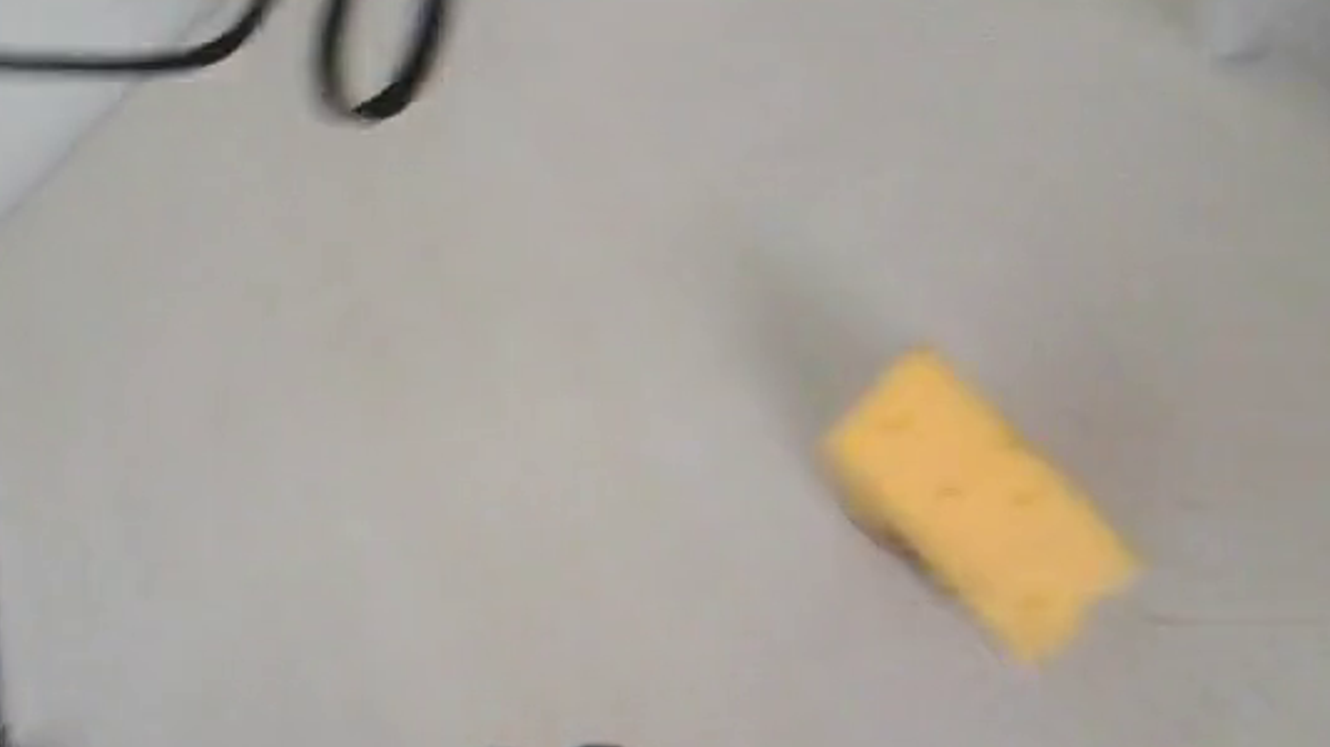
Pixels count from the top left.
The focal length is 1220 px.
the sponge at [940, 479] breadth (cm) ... 3.5
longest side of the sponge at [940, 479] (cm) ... 7.0
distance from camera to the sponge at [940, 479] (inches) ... 11.0
